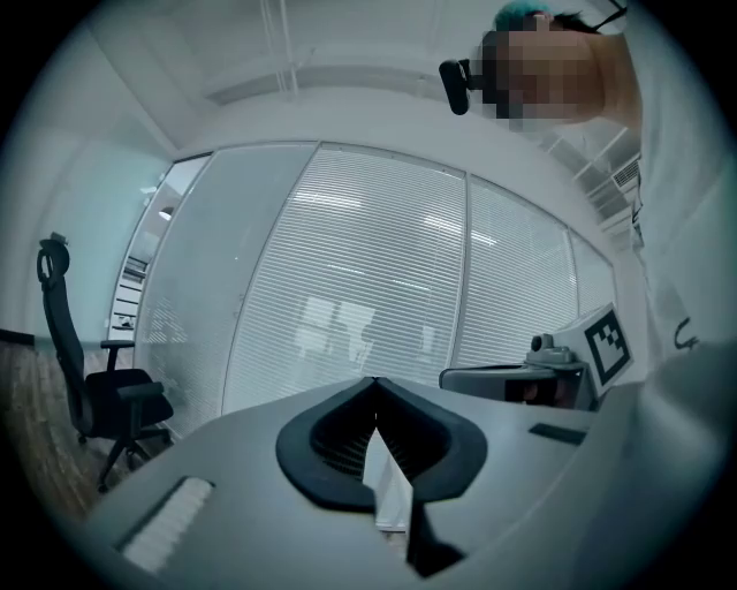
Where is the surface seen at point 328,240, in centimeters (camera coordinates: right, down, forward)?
(-21.8, -29.3, 90.2)

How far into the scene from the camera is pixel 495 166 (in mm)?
929

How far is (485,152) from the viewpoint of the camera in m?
0.881

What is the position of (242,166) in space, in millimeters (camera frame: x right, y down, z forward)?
(-1018, -1029, 1020)

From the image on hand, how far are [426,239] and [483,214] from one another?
48.3 cm

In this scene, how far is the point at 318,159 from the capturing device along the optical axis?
102.7cm

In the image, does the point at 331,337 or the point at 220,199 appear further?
the point at 220,199

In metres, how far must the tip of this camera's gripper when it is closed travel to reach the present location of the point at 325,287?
0.778

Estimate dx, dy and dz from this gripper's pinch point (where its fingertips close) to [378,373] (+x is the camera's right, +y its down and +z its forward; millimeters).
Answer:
(35, 321, 659)

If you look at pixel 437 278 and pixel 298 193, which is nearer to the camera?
pixel 437 278

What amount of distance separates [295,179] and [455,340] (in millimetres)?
1374

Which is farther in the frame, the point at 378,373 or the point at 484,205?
the point at 484,205

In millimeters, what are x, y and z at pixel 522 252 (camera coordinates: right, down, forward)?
(1027, -278, 926)

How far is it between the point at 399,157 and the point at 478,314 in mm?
1168

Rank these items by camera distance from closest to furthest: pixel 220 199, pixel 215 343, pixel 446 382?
pixel 446 382, pixel 215 343, pixel 220 199

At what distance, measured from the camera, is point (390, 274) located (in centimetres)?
87.1

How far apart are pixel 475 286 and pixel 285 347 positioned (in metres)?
1.043

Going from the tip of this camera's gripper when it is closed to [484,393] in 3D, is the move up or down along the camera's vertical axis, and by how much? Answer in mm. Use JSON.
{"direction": "down", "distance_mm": 33}

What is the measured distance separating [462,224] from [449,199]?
19.1 centimetres

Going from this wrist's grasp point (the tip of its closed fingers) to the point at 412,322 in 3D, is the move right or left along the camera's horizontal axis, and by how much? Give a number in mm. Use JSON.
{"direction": "right", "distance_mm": 206}

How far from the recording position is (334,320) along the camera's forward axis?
0.817 metres

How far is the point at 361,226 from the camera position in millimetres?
923

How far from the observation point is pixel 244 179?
38.98 inches

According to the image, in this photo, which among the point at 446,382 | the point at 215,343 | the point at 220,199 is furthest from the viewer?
the point at 220,199

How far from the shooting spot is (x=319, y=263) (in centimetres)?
87.4

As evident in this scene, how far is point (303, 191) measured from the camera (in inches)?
38.04

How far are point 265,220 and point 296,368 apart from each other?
0.864m
